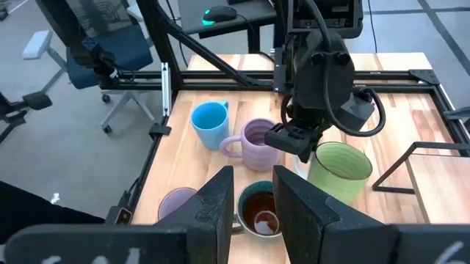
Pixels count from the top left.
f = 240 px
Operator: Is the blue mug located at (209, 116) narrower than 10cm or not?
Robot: yes
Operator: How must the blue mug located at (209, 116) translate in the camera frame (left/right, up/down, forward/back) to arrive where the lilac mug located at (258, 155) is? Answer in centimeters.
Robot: 11.3 to the right, then 8.9 down, then 10.1 back
